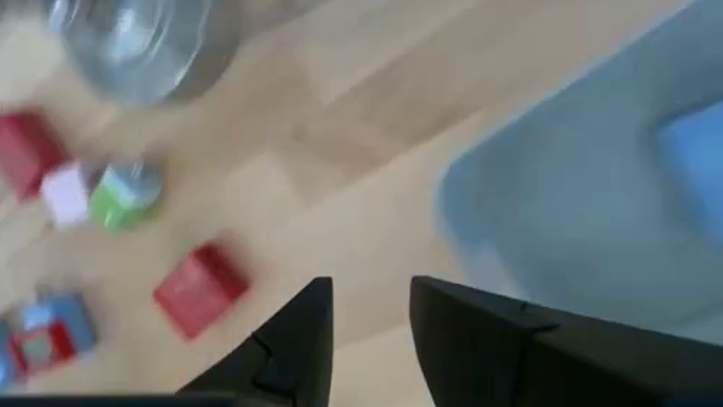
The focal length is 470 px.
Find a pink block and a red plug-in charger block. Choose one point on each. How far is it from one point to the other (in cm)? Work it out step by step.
Pink block: at (69, 182), depth ≈ 33.8 cm
Red plug-in charger block: at (202, 287), depth ≈ 31.3 cm
Gap across the image ≈ 12.8 cm
Depth gap = 33.8 - 31.3 = 2.5 cm
Total distance = √(gap across the image² + depth gap²) = √(12.8² + 2.5²) = 13.0 cm
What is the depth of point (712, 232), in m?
0.19
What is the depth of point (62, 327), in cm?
37.5
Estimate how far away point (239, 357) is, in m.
0.07
